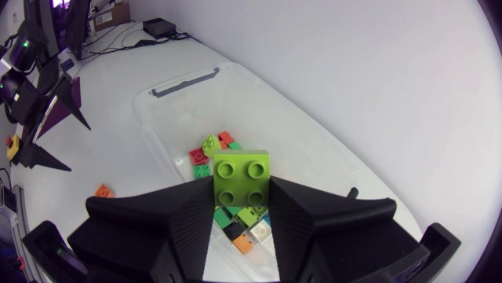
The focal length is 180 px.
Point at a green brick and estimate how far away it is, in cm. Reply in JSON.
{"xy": [241, 169], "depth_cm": 9.9}
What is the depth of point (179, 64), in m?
0.561
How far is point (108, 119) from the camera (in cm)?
37.6
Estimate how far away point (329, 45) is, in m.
0.369
